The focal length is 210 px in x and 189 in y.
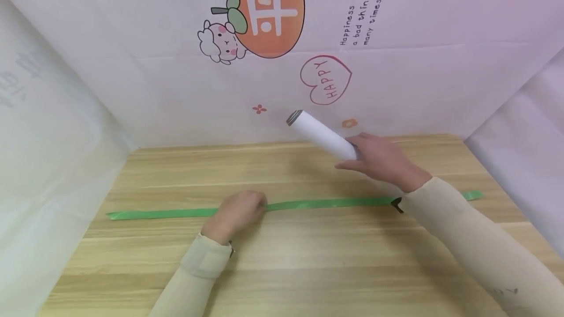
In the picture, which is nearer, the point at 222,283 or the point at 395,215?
the point at 222,283

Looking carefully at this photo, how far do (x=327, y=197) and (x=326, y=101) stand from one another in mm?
266

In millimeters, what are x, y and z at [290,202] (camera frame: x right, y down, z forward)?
(31, 116, 489)

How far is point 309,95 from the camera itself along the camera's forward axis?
501mm

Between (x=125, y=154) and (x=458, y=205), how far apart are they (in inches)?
30.46

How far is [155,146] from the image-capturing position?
0.62 m

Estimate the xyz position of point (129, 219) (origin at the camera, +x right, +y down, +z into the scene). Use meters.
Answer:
(-0.348, 0.161, 0.496)

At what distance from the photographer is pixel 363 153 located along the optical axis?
1.243ft

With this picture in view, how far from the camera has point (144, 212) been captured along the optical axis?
495 mm

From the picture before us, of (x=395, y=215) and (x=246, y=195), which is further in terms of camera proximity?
(x=395, y=215)

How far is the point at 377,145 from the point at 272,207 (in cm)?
26.6

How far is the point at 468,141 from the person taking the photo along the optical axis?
0.63 metres

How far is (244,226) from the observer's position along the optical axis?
385 millimetres

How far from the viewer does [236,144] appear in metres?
0.61

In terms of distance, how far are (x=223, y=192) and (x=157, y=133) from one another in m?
0.28

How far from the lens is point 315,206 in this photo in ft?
1.59

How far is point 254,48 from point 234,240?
43.5 cm

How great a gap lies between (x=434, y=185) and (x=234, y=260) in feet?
1.28

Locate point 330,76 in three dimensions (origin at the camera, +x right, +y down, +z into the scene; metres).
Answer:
(0.119, -0.199, 0.457)

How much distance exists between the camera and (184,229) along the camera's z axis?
48.0 cm
